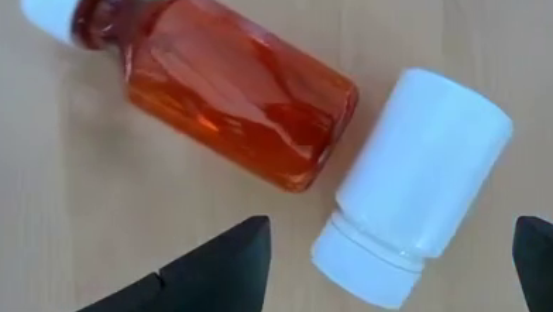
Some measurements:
Operator: For this photo, is pixel (120, 156) or the red bottle at pixel (219, 84) closer to the camera? Return JSON.
Robot: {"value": "red bottle at pixel (219, 84)"}
Operator: how far away is the white bottle at pixel (414, 185) from the camera in this shot
[cm] Return JSON.
Robot: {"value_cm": 13.7}
Operator: From where this photo was taken, how far away is pixel (264, 113)? [cm] Return JSON.
Robot: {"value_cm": 14.8}
Operator: The white bottle at pixel (414, 185) and the red bottle at pixel (219, 84): distance? [cm] Return JSON.
Robot: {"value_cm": 6.9}
Operator: How far is pixel (488, 126) located from pixel (107, 26)? [cm] Return JSON.
Robot: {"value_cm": 12.5}
Operator: Tell me the distance between pixel (353, 298) and pixel (82, 40). [cm] Return JSON.
Robot: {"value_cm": 13.5}
